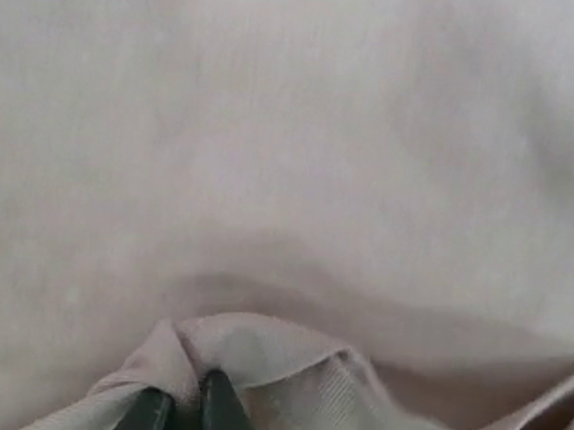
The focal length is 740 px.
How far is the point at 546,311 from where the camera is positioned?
6.91 inches

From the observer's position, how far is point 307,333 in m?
0.16

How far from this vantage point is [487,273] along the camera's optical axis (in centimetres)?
17.3

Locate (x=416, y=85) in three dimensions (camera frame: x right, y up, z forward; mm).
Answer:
(27, 28, 165)

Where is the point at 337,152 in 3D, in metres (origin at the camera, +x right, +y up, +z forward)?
(0.011, 0.013, 0.165)

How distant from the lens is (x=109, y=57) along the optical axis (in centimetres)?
15.7

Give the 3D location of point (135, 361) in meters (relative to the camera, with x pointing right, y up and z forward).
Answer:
(-0.033, -0.031, 0.154)

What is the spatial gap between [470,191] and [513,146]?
1.3 centimetres

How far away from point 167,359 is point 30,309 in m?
0.04

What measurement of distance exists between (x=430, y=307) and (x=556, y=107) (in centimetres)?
5.2

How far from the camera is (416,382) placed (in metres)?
0.17

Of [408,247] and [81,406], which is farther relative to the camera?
[408,247]

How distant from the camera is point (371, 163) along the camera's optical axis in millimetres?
166

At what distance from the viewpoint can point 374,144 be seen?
16.6 centimetres

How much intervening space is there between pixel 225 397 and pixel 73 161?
66mm

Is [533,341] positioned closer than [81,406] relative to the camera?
No

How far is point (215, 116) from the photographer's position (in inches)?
6.34

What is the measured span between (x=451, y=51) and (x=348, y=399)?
7.8cm

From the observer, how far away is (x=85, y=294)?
0.535 feet

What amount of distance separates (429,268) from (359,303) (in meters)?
0.02
